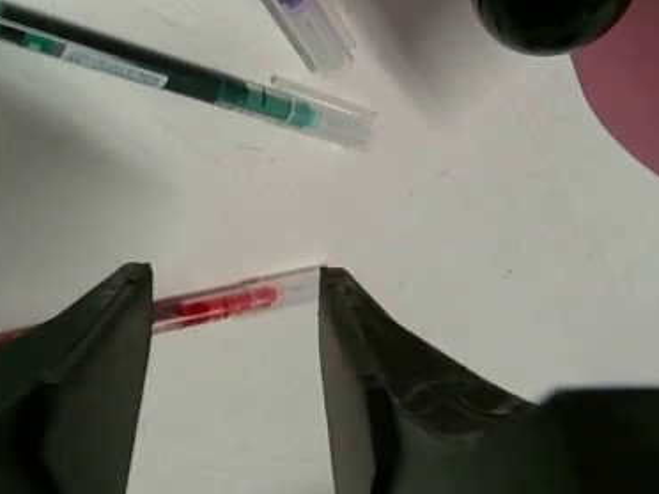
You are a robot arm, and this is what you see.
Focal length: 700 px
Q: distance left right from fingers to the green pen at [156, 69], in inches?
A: Left by 0.9 in
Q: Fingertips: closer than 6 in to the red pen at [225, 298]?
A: Yes
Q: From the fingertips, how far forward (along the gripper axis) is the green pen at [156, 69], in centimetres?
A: 6.6 cm
